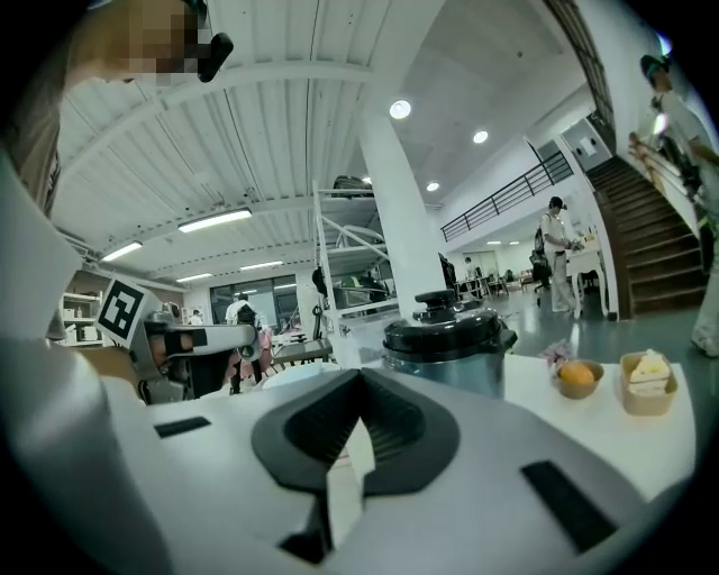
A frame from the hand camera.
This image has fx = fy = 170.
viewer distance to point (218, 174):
1.57 m
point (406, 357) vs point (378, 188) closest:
point (406, 357)
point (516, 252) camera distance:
5.11 m
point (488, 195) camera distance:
5.05 m
